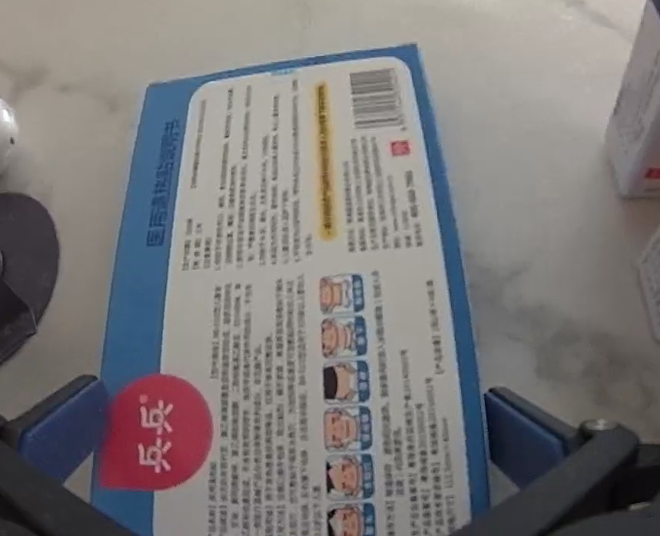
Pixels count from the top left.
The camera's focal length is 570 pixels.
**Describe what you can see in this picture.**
A blue and white box covered in Chinese text lies on a pale marbled surface, between two dark gripper fingers with blue pads. The box has a pink-red logo, a yellow strip and a row of small cartoon faces. Parts of other objects, including white ones and a dark rounded one, show at the left and right edges.

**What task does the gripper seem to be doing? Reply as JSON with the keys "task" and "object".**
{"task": "grasping or placing a box", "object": "blue and white box"}

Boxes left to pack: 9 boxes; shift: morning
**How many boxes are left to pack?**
9 boxes

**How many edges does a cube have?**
A cube has twelve edges.

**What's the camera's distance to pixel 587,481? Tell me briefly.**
I'd estimate 3.0 in.

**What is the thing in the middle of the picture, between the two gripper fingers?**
It is a blue and white box printed with Chinese text.

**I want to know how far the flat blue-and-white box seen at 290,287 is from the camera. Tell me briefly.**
About 5.9 in.

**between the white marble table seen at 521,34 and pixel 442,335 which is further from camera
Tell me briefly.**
The white marble table seen at 521,34.

